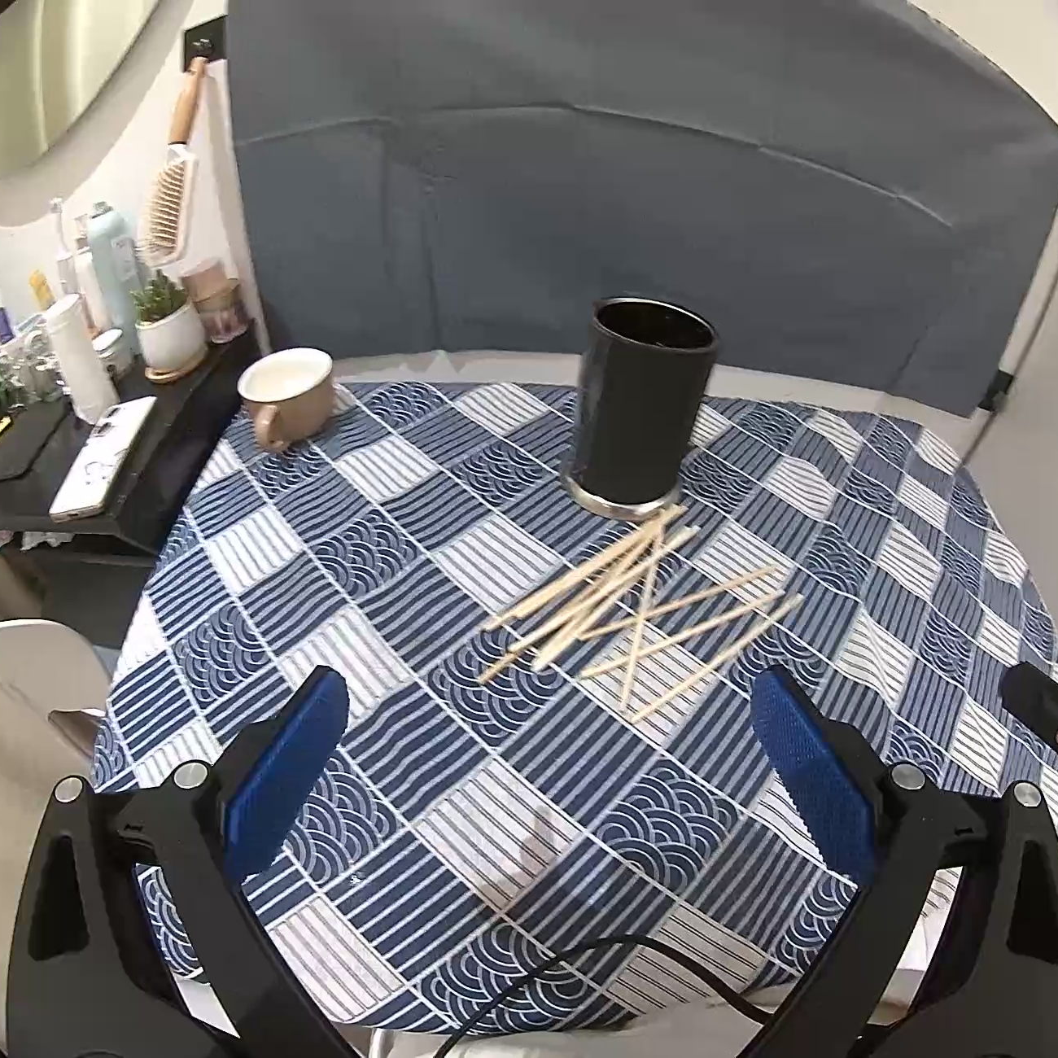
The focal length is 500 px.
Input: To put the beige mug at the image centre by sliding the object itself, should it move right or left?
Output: Right.
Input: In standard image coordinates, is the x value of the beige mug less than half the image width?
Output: Yes.
